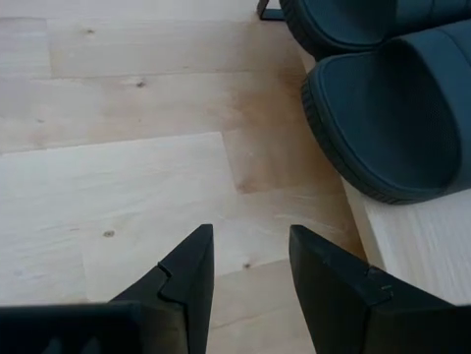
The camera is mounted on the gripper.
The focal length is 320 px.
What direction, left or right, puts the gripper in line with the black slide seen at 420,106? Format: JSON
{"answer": "right"}
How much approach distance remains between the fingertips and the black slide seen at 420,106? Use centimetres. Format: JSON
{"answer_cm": 7.8}
